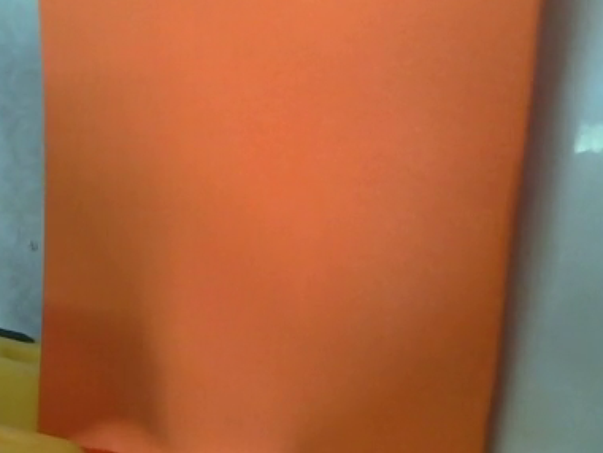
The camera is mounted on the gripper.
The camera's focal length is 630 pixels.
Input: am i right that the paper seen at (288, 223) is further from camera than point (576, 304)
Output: Yes.
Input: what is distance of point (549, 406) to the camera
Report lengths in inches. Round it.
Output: 3 inches.
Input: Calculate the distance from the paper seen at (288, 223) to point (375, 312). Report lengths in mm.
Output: 18 millimeters.
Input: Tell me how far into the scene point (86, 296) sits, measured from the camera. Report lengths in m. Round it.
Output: 0.12 meters.
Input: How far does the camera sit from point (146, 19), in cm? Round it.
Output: 10 centimeters.
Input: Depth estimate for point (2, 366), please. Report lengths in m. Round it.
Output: 0.12 meters.
